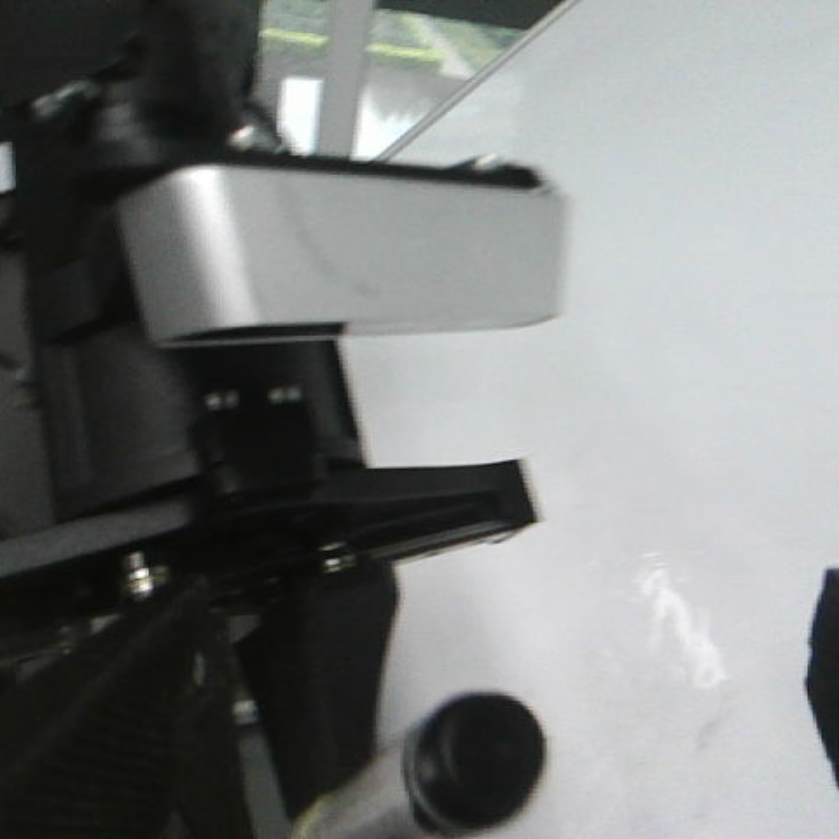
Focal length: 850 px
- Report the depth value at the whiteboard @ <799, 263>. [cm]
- ~43.7 cm
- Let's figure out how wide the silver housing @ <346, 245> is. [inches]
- ~1.0 in
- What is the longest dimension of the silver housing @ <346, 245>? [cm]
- ~6.9 cm
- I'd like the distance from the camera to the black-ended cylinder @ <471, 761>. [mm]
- ~112 mm
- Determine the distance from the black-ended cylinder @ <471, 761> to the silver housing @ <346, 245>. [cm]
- ~7.3 cm
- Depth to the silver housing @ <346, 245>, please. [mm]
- ~125 mm
